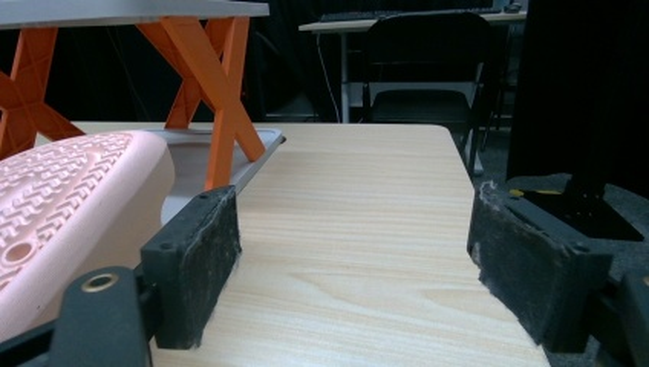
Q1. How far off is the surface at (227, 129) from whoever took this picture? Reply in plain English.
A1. 30.4 cm from the camera.

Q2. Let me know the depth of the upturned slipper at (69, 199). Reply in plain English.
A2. It's about 13.3 cm away.

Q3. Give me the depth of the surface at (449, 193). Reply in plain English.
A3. Somewhere near 31.6 cm.

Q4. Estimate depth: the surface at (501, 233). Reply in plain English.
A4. That's 8.1 cm.

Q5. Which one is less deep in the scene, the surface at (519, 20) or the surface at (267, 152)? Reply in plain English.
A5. That's the surface at (267, 152).

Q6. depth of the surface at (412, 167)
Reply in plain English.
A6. I'd say 37.0 cm.

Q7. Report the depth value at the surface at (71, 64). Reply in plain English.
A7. Roughly 147.1 cm.

